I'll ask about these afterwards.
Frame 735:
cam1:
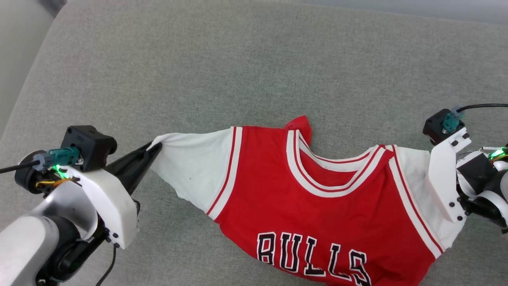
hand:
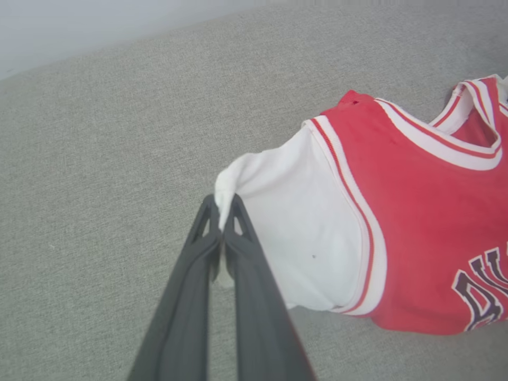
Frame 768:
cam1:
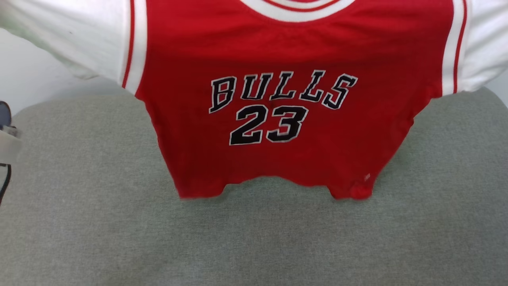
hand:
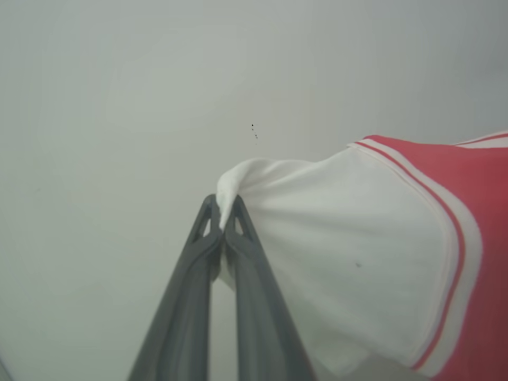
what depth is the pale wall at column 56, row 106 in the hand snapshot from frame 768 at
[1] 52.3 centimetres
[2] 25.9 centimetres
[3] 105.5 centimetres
1
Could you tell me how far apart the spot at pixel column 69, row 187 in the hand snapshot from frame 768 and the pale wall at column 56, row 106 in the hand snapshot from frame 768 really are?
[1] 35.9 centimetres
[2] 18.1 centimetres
2
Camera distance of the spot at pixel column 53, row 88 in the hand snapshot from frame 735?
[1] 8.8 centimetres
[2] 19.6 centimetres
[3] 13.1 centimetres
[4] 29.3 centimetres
4
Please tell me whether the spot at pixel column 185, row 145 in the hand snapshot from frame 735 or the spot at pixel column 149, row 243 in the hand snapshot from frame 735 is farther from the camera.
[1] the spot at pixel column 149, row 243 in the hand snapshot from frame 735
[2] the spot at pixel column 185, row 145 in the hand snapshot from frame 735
2
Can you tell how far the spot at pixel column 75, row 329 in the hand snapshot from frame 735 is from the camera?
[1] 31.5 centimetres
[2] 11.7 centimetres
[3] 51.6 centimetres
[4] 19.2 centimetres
4
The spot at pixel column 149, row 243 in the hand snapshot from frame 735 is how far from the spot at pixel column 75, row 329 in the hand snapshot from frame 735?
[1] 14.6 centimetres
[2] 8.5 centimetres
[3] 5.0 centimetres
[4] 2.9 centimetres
2
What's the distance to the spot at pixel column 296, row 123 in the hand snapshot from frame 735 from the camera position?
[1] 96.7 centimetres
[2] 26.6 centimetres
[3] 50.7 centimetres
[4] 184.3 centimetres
2
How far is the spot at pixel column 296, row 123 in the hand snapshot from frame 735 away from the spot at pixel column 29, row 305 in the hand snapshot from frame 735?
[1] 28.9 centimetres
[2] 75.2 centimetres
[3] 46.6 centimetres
1
